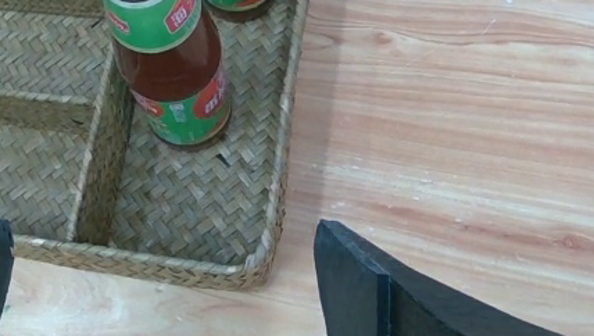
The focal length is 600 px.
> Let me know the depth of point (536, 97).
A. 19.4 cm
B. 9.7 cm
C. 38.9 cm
C
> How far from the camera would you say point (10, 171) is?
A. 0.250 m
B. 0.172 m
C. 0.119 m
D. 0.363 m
D
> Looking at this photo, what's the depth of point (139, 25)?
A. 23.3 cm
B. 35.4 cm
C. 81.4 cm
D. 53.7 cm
A
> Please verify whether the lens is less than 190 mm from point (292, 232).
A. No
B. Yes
A
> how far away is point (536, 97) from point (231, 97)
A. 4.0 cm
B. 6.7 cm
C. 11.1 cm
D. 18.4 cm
D
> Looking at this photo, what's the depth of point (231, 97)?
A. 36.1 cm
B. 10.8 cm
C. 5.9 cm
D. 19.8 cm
A
